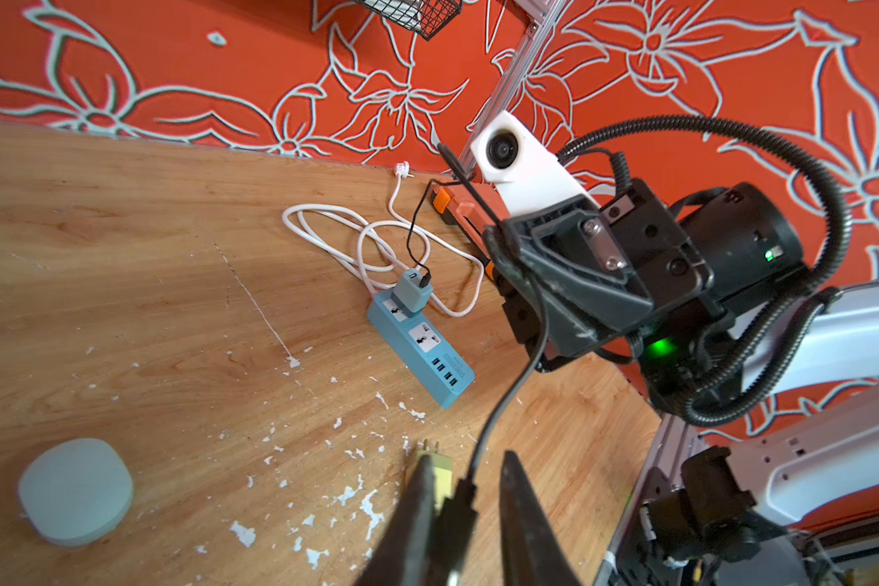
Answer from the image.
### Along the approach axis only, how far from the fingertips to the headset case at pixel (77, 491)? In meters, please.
I'd say 0.063 meters.

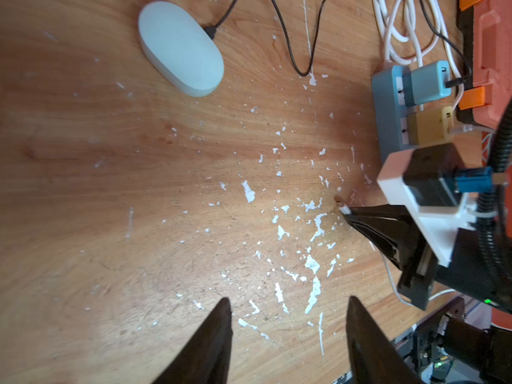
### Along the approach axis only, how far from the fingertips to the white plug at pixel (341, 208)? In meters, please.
I'd say 0.164 meters.

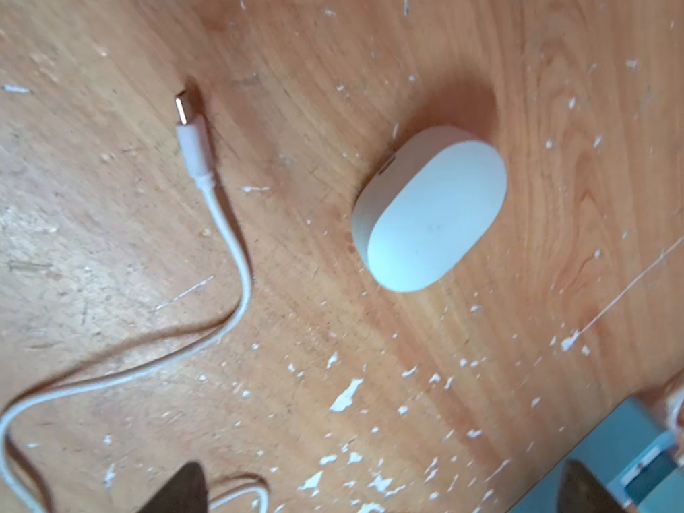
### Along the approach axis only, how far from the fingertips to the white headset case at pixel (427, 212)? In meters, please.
I'd say 0.077 meters.

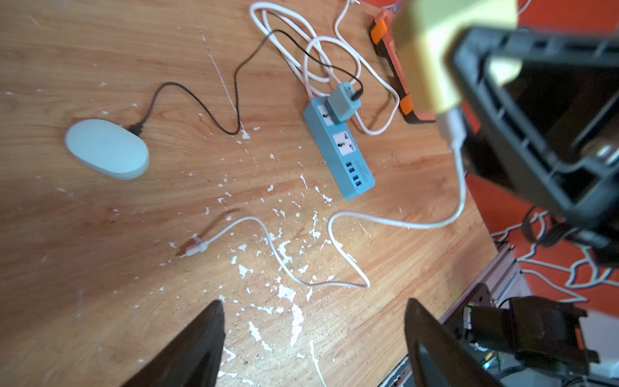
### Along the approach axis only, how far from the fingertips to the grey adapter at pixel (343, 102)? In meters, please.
I'd say 0.268 meters.

